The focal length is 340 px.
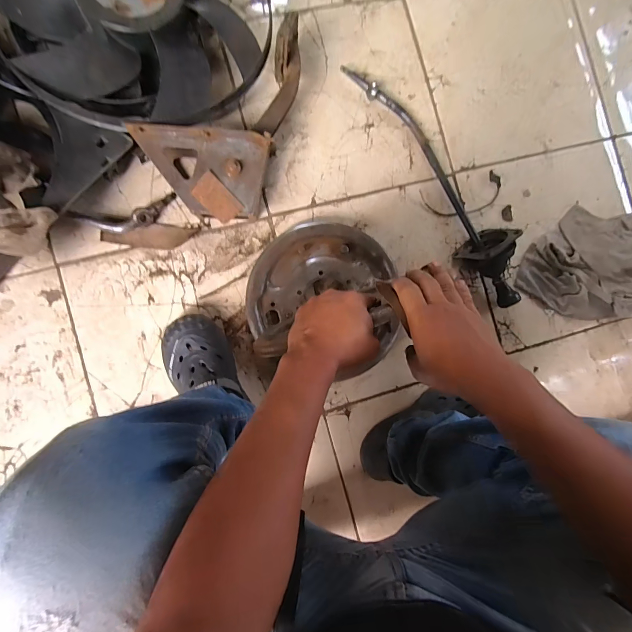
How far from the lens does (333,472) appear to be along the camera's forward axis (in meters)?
0.659

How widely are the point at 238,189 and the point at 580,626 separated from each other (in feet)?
2.283

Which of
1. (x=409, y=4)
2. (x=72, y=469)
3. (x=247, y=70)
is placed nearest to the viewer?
(x=72, y=469)

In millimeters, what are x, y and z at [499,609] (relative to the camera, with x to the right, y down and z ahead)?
(173, 277, 315)

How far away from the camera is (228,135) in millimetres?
584

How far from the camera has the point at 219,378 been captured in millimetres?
567

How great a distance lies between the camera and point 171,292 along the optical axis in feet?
2.114

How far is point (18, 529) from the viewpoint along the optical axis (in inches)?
7.31

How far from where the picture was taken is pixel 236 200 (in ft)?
1.993

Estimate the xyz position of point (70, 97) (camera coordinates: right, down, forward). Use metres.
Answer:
(-0.395, -0.350, 0.554)

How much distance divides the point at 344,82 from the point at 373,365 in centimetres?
57.1

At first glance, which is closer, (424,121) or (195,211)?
(195,211)

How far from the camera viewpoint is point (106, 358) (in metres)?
0.621

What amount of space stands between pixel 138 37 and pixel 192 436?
0.636 m

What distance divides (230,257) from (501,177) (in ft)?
1.936

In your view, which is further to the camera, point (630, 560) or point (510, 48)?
point (510, 48)

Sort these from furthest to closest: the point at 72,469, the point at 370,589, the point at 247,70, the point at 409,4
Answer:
the point at 409,4, the point at 247,70, the point at 370,589, the point at 72,469

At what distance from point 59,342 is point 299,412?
0.555 meters

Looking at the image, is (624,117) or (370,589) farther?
(624,117)

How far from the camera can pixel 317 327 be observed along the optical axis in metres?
0.333

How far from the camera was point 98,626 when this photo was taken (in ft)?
0.616

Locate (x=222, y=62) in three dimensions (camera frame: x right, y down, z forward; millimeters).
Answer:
(-179, -486, 659)

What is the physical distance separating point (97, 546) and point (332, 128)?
0.727 metres
